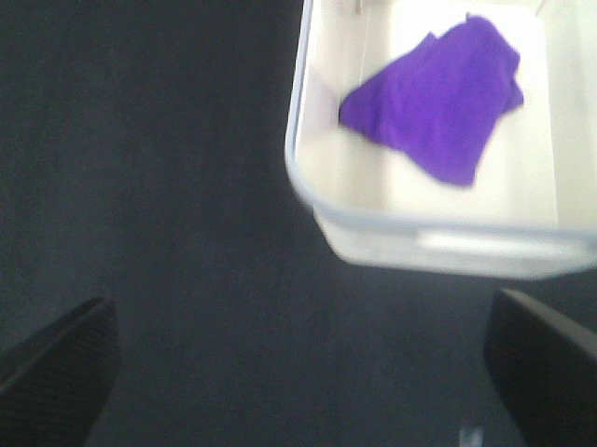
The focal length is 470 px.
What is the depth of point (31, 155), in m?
0.510
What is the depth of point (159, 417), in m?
0.417
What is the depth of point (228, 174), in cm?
49.0
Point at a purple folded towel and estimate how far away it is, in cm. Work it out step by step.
Pixel: (438, 99)
Edge pixels: (402, 151), (484, 17)
Span in the image = √((484 - 402)² + (151 - 17)²) = 157 px
Real span ≈ 16.6 cm
Depth = focal length × real span / span in the image = 470 × 16.6 / 157 = 49.7 cm
